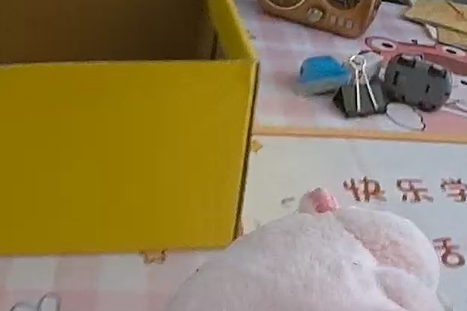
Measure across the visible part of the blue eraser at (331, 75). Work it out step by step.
Real span ≈ 4.6 cm
Opposite edges: (299, 75), (352, 75)
Apparent span = 352 - 299 = 53 px
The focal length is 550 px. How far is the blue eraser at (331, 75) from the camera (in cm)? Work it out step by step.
Distance = focal length * real span / apparent span = 550 * 4.6 / 53 = 47.7 cm
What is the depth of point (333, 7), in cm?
59.0
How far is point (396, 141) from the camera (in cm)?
44.5
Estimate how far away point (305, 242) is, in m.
0.116
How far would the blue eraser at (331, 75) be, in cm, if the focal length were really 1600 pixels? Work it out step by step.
Distance = focal length * real span / apparent span = 1600 * 4.6 / 53 = 138.9 cm
